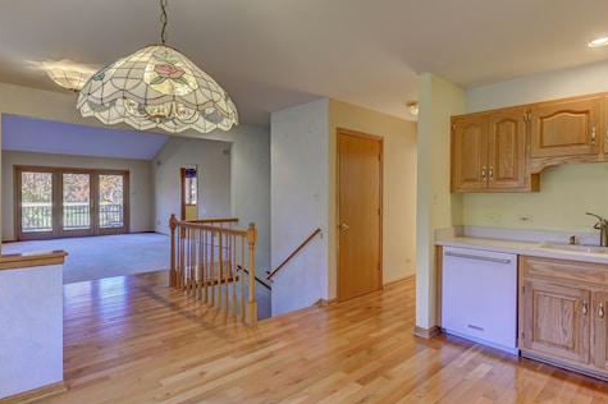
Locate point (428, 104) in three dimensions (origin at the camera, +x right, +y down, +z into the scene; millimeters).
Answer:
(1143, -894, 3316)

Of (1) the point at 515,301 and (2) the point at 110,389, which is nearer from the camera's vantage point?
(2) the point at 110,389

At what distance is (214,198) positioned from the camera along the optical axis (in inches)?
339

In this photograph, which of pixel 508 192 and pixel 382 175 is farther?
pixel 382 175

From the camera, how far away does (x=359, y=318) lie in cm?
381

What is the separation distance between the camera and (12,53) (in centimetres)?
300

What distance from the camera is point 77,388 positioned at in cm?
243

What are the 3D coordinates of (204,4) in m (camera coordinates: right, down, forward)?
(-0.60, -1.19, 2.21)

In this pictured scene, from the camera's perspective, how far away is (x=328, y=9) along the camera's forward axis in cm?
225

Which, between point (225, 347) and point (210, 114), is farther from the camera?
point (225, 347)

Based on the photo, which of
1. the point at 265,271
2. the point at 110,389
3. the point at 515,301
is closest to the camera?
the point at 110,389

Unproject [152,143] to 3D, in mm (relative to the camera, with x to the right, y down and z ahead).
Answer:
(-4498, -1721, 10861)

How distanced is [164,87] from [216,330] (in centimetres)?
257

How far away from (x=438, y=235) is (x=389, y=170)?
6.27ft

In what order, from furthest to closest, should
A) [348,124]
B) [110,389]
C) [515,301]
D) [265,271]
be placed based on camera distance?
[265,271]
[348,124]
[515,301]
[110,389]

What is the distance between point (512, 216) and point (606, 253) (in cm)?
80

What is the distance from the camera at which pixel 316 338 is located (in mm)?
3281

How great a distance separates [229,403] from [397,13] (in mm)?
2671

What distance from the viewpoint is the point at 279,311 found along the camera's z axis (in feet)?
16.6

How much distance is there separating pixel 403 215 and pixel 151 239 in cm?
752

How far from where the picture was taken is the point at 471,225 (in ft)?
12.4

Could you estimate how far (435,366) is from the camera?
9.00 feet

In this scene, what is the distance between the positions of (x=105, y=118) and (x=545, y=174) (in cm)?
353
